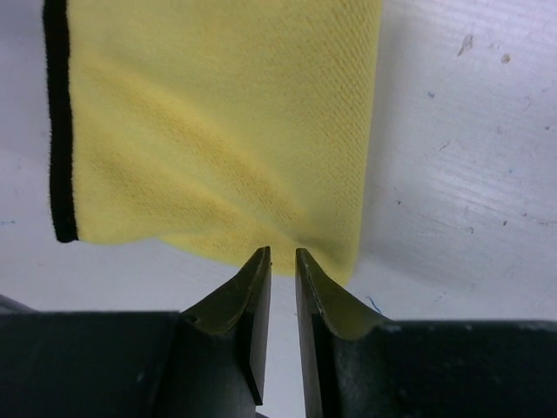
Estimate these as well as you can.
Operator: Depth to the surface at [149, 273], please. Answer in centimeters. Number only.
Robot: 22.5
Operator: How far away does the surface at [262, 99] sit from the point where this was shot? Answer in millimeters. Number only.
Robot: 135
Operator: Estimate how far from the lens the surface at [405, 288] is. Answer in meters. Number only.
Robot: 0.178
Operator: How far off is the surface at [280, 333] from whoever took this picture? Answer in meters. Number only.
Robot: 0.217
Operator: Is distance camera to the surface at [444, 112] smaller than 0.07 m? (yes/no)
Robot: No
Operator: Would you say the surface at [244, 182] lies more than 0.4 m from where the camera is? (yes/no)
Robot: No
